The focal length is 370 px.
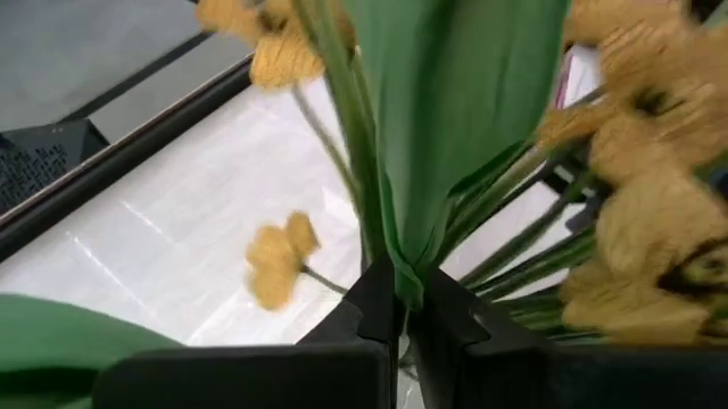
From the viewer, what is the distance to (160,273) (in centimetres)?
29.9

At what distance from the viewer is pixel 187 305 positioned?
286 millimetres

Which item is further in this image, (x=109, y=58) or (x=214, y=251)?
(x=109, y=58)

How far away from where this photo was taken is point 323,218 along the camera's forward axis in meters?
0.329

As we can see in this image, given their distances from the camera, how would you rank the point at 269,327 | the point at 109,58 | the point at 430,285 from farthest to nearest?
the point at 109,58
the point at 269,327
the point at 430,285

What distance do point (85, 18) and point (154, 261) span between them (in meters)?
2.113

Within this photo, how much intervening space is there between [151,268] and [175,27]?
185.7 centimetres

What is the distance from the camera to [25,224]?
305 millimetres

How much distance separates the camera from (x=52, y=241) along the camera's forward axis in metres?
0.310

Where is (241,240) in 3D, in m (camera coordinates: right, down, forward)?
(-0.108, 0.027, 0.317)

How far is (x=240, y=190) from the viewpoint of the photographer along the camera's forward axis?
0.343 metres

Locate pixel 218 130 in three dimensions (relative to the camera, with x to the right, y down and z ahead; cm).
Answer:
(-15.4, -8.2, 38.1)

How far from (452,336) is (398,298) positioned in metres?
0.020

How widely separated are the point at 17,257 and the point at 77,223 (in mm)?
48

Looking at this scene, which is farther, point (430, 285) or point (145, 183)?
point (145, 183)

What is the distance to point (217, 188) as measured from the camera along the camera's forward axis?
0.344 metres

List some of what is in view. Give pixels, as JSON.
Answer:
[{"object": "broad flat leaf", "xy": [456, 125]}]

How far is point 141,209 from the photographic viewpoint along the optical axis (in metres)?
0.330
